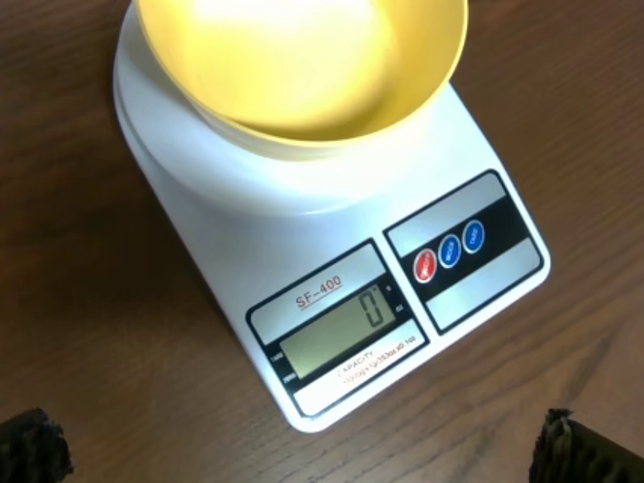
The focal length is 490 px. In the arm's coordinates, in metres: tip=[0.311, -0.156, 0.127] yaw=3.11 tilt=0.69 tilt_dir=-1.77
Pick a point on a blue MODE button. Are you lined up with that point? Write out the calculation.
Blue MODE button: pixel (475, 227)
Going straight down, the gripper lands at: (259, 409)
Error right in the image: about 0.099 m
Error up in the image: about 0.086 m
Image right, in the arm's axes = (cos(yaw), sin(yaw)) = (cos(3.11), sin(3.11)) = (-1.000, 0.032)
Image up, in the arm's axes = (-sin(yaw), cos(yaw)) = (-0.032, -1.000)
Move = error right * image right + error up * image up = 0.099 * (-1.000, 0.032) + 0.086 * (-0.032, -1.000) = (-0.102, -0.083) m
Target = tip + move = (0.311, -0.156) + (-0.102, -0.083) = (0.209, -0.239) m
Length of the move = sqrt((-0.102)^2 + (-0.083)^2) = 0.132 m
Lined up (within 0.02 m)? 0.132 >= 0.02, so no
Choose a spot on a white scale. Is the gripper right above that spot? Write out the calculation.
White scale: pixel (387, 249)
Going straight down, the gripper lands at: (259, 409)
Error right in the image: about 0.055 m
Error up in the image: about 0.073 m
Image right, in the arm's axes = (cos(yaw), sin(yaw)) = (cos(3.11), sin(3.11)) = (-1.000, 0.032)
Image up, in the arm's axes = (-sin(yaw), cos(yaw)) = (-0.032, -1.000)
Move = error right * image right + error up * image up = 0.055 * (-1.000, 0.032) + 0.073 * (-0.032, -1.000) = (-0.057, -0.071) m
Target = tip + move = (0.311, -0.156) + (-0.057, -0.071) = (0.254, -0.227) m
Length of the move = sqrt((-0.057)^2 + (-0.071)^2) = 0.091 m
Lined up (within 0.02 m)? 0.091 >= 0.02, so no
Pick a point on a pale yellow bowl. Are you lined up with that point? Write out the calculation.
Pale yellow bowl: pixel (310, 73)
Going straight down, the gripper lands at: (259, 409)
Error right in the image: about 0.014 m
Error up in the image: about 0.144 m
Image right, in the arm's axes = (cos(yaw), sin(yaw)) = (cos(3.11), sin(3.11)) = (-1.000, 0.032)
Image up, in the arm's axes = (-sin(yaw), cos(yaw)) = (-0.032, -1.000)
Move = error right * image right + error up * image up = 0.014 * (-1.000, 0.032) + 0.144 * (-0.032, -1.000) = (-0.019, -0.144) m
Target = tip + move = (0.311, -0.156) + (-0.019, -0.144) = (0.292, -0.300) m
Length of the move = sqrt((-0.019)^2 + (-0.144)^2) = 0.145 m
Lined up (within 0.02 m)? 0.145 >= 0.02, so no
